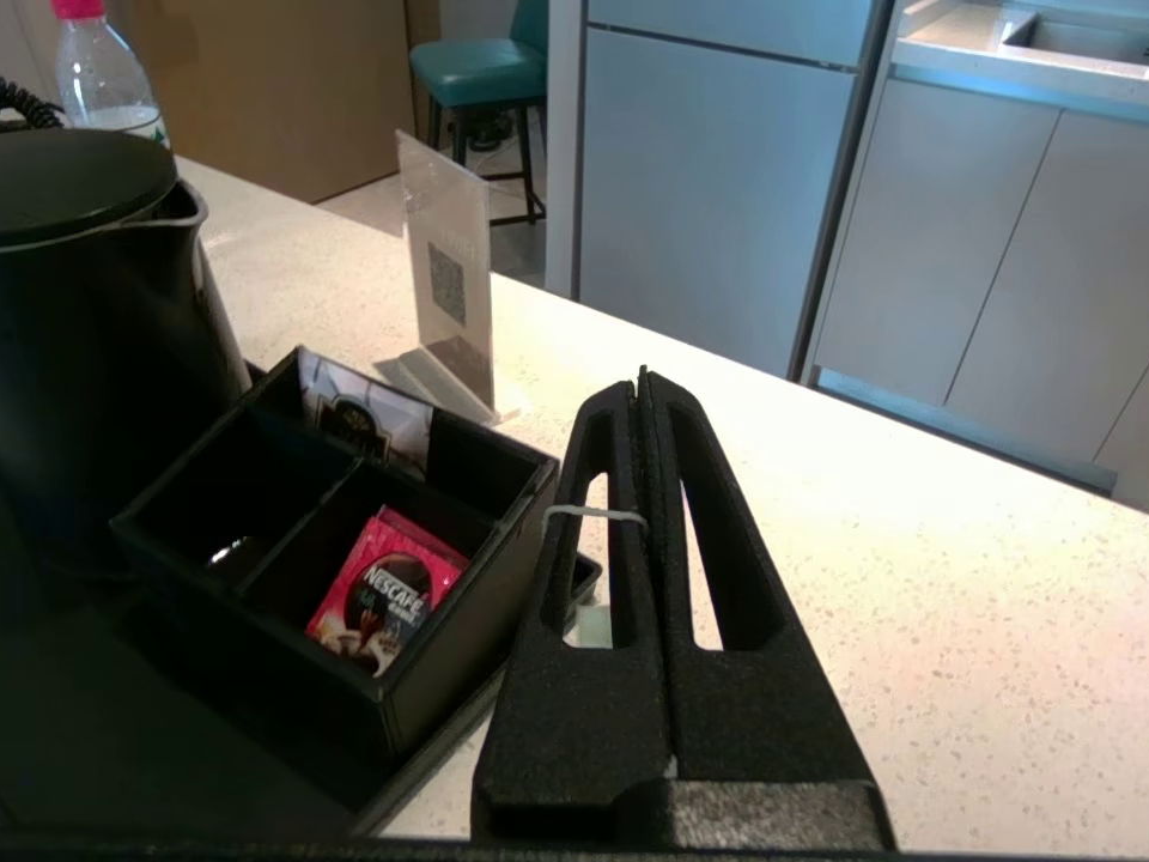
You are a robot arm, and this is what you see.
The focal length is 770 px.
### Where should a highlight box go to cover the kettle, left or right?
left

### If I pad the canvas so the kettle ends up centred, which side needs no padding, left or right?
right

